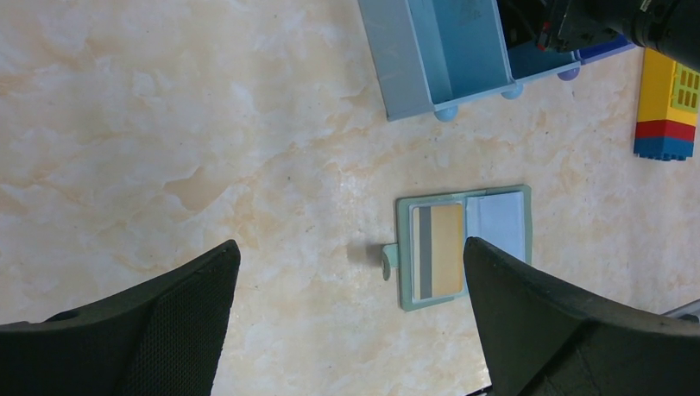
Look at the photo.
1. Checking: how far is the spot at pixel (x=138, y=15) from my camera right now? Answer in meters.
0.251
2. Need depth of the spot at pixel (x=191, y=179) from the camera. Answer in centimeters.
27.0
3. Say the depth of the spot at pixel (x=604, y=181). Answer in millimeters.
443
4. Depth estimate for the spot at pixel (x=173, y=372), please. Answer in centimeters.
9.2
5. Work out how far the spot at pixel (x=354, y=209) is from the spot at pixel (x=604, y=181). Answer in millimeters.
329
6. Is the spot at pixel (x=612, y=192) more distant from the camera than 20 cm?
yes
